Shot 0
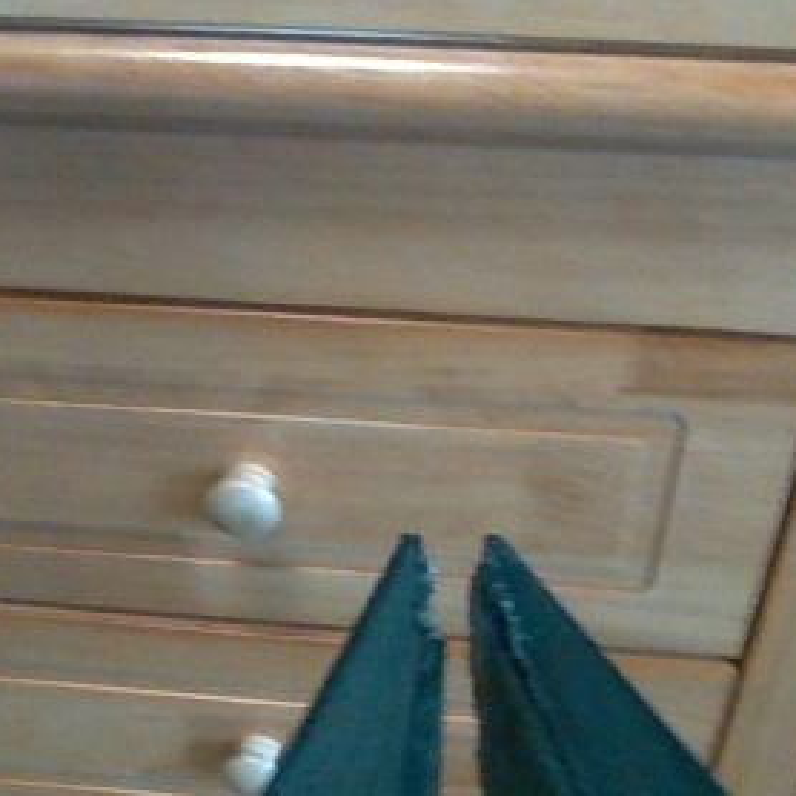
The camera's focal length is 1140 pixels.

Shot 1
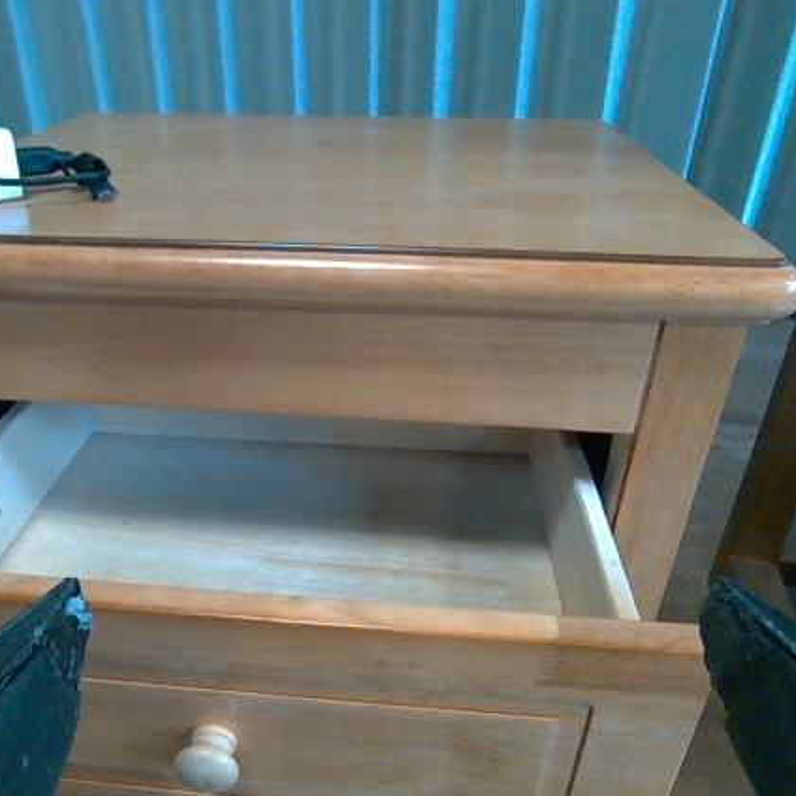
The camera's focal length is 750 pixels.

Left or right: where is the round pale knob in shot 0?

left

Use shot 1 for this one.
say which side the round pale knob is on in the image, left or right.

left

